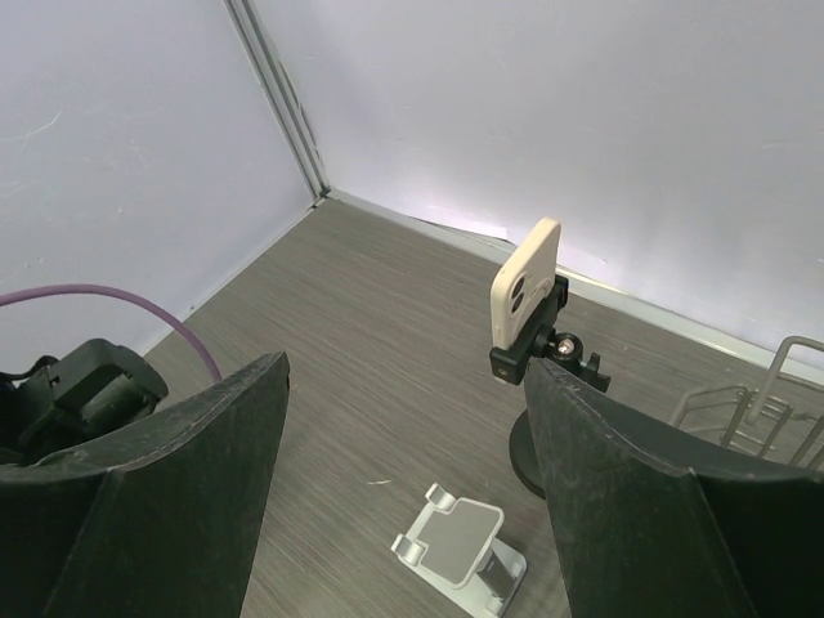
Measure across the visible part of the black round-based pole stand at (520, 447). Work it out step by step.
True size ≈ 7.1 cm
Opposite edges: (515, 422), (531, 492)
Size in the image = √((531 - 515)² + (492 - 422)²) = 72 px
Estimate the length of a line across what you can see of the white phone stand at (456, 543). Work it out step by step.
True size ≈ 10.8 cm
Opposite edges: (418, 517), (517, 584)
Size in the image = √((517 - 418)² + (584 - 517)²) = 120 px
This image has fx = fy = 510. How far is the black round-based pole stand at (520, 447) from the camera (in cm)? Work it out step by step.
Distance = focal length · true size / size in the image = 510 · 7.1 / 72 = 50.3 cm
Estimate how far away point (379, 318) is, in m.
0.680
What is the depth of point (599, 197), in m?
0.578
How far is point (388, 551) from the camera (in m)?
0.484
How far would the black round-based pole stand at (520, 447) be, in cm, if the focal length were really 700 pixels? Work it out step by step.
Distance = focal length · true size / size in the image = 700 · 7.1 / 72 = 69.0 cm
